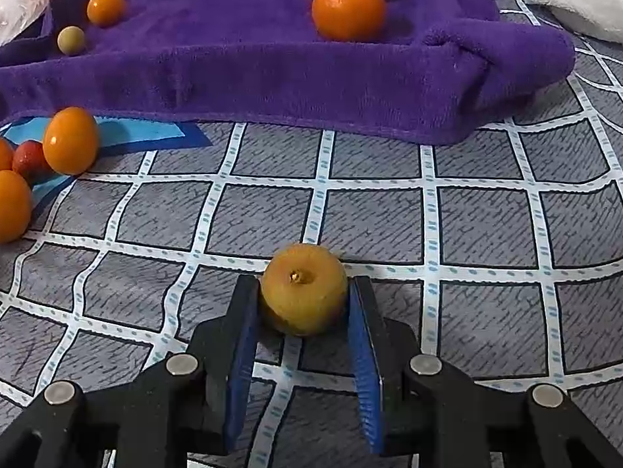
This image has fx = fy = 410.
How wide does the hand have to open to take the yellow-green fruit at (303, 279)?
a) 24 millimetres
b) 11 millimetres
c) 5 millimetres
a

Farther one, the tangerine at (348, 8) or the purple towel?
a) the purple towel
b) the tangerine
a

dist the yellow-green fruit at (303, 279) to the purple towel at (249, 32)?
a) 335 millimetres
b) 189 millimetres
b

